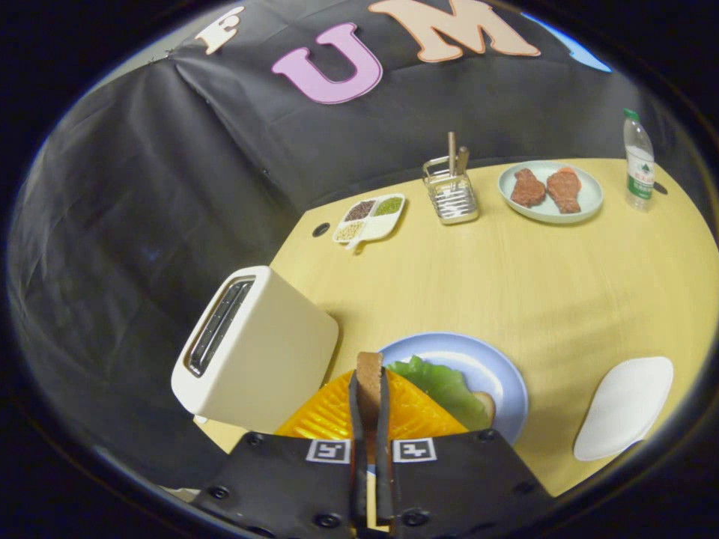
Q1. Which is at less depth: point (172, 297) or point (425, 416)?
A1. Point (425, 416)

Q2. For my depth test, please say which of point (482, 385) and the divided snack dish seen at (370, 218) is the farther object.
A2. The divided snack dish seen at (370, 218)

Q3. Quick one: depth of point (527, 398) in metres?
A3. About 0.158 m

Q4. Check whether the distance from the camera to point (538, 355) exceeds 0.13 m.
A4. Yep

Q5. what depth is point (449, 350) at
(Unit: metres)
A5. About 0.240 m

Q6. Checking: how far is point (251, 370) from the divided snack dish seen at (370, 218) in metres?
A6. About 0.408 m

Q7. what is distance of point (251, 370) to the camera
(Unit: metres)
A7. About 0.214 m

